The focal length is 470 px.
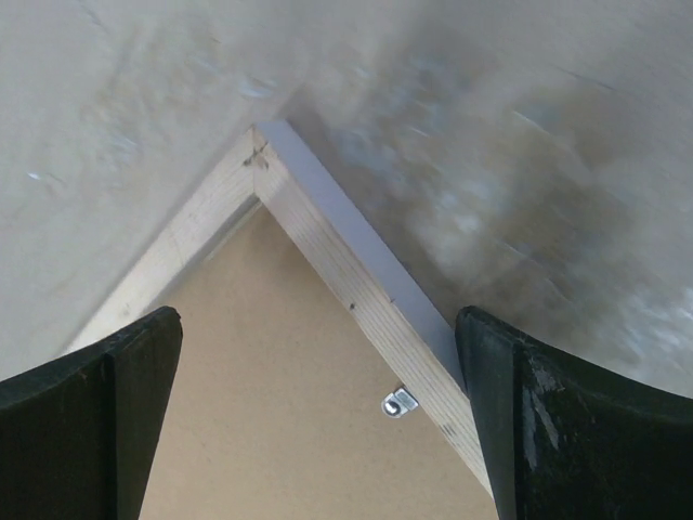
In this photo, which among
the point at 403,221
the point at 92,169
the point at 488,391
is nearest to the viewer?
the point at 488,391

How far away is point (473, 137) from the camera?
137 millimetres

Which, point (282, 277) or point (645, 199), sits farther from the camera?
point (282, 277)

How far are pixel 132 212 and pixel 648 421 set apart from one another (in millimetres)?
197

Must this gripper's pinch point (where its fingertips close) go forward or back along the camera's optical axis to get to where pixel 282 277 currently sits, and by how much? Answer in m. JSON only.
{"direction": "forward", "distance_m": 0.026}

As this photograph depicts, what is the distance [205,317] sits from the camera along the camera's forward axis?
19.7 centimetres

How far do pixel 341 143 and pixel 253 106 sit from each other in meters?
0.04

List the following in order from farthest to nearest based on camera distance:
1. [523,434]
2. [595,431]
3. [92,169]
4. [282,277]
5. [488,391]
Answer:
1. [92,169]
2. [282,277]
3. [488,391]
4. [523,434]
5. [595,431]

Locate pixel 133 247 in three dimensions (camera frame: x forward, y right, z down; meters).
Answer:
(0.207, -0.096, -0.006)

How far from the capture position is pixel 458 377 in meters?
0.14

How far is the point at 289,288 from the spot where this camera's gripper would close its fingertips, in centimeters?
3.0

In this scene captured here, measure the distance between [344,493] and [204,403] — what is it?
7.5cm

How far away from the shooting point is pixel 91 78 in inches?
7.40

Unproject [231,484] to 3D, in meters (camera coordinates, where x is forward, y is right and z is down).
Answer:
(0.223, -0.056, 0.109)

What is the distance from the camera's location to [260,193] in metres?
0.16

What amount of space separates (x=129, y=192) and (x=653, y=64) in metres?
0.19

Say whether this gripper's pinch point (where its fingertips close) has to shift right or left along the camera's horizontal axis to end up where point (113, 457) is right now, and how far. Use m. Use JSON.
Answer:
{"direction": "left", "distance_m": 0.041}

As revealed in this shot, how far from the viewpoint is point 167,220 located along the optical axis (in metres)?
0.19

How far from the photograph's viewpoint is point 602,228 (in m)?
0.13

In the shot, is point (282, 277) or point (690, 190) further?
point (282, 277)

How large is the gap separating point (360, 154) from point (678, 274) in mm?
94

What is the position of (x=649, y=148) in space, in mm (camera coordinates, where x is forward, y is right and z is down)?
(121, 76, -28)

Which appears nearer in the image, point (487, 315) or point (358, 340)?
point (487, 315)

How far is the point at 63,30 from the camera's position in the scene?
186 mm

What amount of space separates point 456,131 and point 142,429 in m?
0.12

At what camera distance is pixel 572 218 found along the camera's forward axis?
0.436ft

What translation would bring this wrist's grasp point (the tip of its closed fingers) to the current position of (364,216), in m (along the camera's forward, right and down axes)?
(0.008, 0.015, -0.032)
